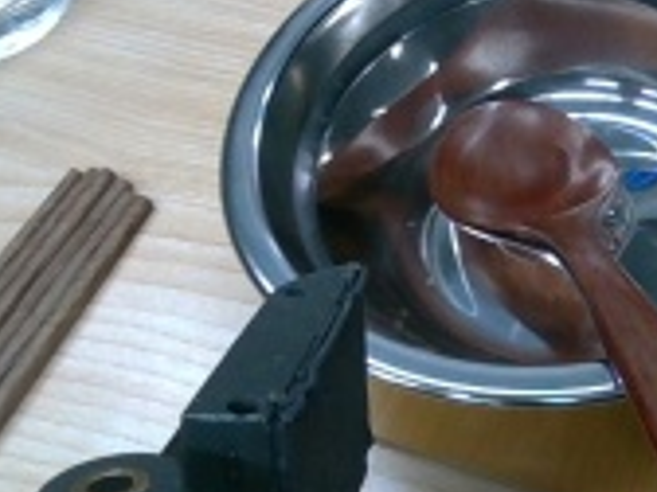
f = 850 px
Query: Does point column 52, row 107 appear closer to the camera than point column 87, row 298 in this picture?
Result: no
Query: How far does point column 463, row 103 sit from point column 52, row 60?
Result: 16.0 cm
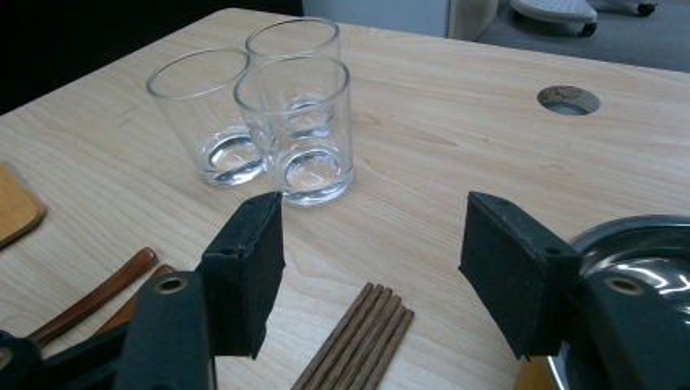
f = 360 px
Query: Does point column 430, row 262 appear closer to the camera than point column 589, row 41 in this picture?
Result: yes
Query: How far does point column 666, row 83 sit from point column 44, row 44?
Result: 144.5 cm
